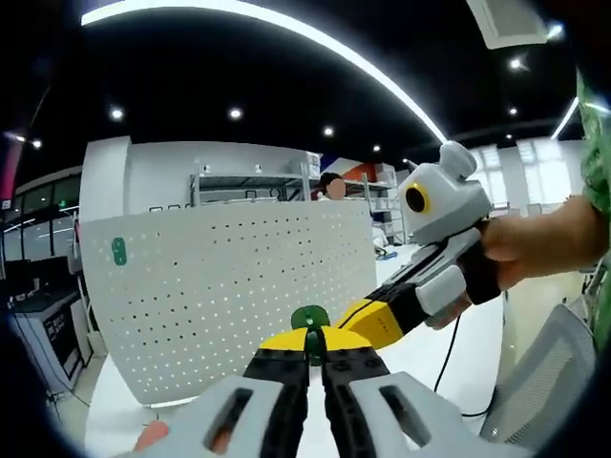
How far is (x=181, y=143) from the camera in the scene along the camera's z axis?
2.294 m

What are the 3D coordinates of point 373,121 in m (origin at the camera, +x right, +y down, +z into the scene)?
(1.230, -2.186, 3.380)

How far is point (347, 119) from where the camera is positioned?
3243 mm

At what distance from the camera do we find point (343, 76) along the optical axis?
84.14 inches

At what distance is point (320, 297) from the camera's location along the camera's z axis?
1.511ft

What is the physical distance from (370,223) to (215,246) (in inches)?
17.62

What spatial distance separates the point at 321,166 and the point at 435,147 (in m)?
3.444

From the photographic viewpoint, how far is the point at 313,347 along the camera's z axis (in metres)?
0.101

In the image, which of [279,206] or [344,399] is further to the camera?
[279,206]

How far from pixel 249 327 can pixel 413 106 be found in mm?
3070

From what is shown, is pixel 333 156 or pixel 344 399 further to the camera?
pixel 333 156

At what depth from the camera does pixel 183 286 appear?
28.3 centimetres

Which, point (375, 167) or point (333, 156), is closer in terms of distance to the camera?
point (333, 156)

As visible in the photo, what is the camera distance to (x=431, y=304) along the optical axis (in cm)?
9.8

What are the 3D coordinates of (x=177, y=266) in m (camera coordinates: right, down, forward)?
(-0.222, 0.055, 0.279)

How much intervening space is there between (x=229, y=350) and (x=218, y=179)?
226.6 cm

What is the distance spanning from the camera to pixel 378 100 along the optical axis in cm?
272.4

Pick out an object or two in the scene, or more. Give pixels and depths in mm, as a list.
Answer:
- white perforated metal mounting plate (229, 286): 335 mm
